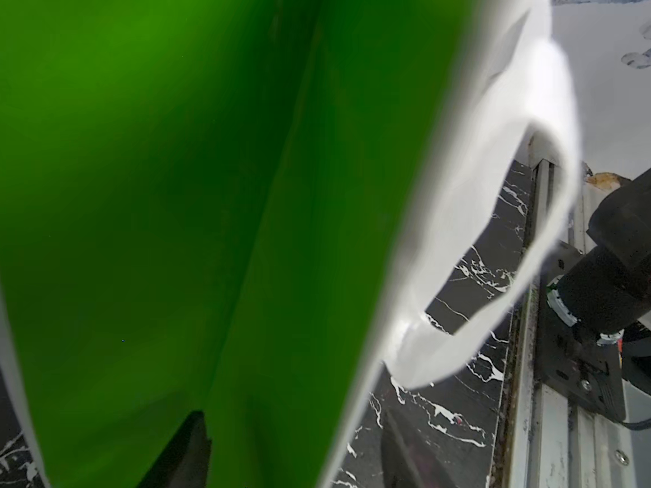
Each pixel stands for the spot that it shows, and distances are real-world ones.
(1) Measure how far point (219, 437) and point (636, 134) are from each other. Reply in plain English.
Solution: I'd say 678 mm.
(2) Distance from camera: which is greater, point (535, 381) or point (219, 437)? Reply in plain English.
Solution: The more distant is point (535, 381).
(3) What is the depth value of point (350, 465)? Reply in plain English.
Solution: About 254 mm from the camera.
(4) Which has the larger depth value, point (572, 3) or point (635, 238)? Reply in plain English.
Solution: That would be point (572, 3).
(5) Does the camera see point (515, 316) from a shorter distance than point (636, 134)? (Y/N)
Solution: Y.
(6) Distance of point (515, 316) relative to point (572, 3)? Reply in plain English.
Solution: Best guess: 411 mm.
(7) How far is it from point (350, 465) over to point (635, 238)? Reply in plain English.
Solution: It's about 264 mm.
